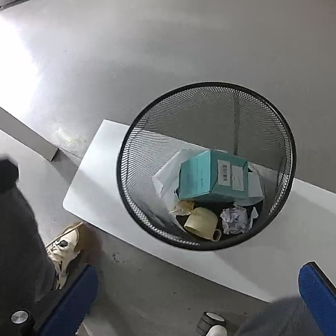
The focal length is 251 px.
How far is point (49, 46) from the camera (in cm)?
95.3
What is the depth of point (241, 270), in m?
0.555
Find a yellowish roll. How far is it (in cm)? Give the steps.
Location: (200, 220)
Edge pixels: (188, 216), (216, 229)
Apparent span = √((216 - 188)² + (229 - 216)²) = 31 px
Physical span ≈ 6.7 cm
Depth = focal length × physical span / apparent span = 251 × 6.7 / 31 = 54.2 cm
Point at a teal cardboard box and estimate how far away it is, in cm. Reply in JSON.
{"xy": [213, 176], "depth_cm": 46.4}
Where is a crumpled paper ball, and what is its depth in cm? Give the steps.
Location: (235, 220)
Edge pixels: (221, 222), (249, 217)
Apparent span = √((249 - 221)² + (222 - 217)²) = 28 px
Physical span ≈ 6.2 cm
Depth = focal length × physical span / apparent span = 251 × 6.2 / 28 = 55.6 cm
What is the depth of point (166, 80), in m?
0.738
